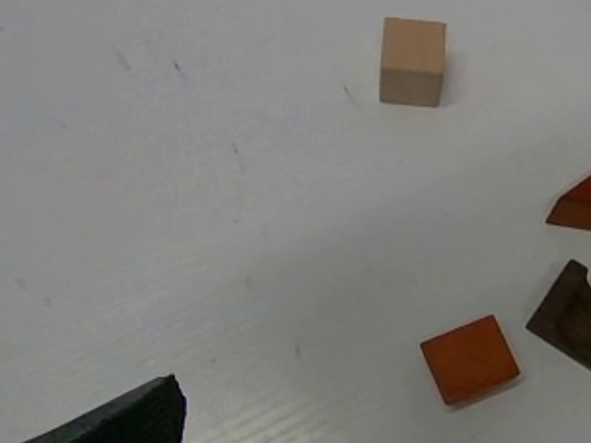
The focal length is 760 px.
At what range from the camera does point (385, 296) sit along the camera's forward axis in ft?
1.157

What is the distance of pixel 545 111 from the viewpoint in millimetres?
385

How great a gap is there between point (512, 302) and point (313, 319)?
0.305ft

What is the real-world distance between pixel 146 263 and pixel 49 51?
127 mm

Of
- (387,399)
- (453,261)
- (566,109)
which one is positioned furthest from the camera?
(566,109)

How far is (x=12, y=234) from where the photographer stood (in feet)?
1.247

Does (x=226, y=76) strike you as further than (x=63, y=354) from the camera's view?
Yes

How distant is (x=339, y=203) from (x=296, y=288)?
48 mm

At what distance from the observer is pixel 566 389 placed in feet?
1.075

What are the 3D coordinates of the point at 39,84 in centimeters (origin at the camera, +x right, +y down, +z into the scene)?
(-12.4, -6.6, 41.1)

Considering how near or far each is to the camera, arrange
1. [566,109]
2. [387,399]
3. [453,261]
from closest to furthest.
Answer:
1. [387,399]
2. [453,261]
3. [566,109]

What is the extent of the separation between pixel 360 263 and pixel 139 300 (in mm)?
103

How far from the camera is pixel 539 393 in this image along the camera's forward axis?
0.328m

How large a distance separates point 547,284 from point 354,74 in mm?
146

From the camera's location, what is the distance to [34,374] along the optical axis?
35.2cm

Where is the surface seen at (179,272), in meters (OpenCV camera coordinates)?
(-0.052, 0.025, 0.365)

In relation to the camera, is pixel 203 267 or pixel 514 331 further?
pixel 203 267

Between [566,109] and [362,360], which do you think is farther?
[566,109]

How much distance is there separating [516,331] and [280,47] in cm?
18.9

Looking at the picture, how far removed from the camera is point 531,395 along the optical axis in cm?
32.8

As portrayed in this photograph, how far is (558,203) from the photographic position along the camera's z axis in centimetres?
34.0

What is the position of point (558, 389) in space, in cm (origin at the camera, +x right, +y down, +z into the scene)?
(11.9, 7.6, 32.8)

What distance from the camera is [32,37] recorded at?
0.423 m
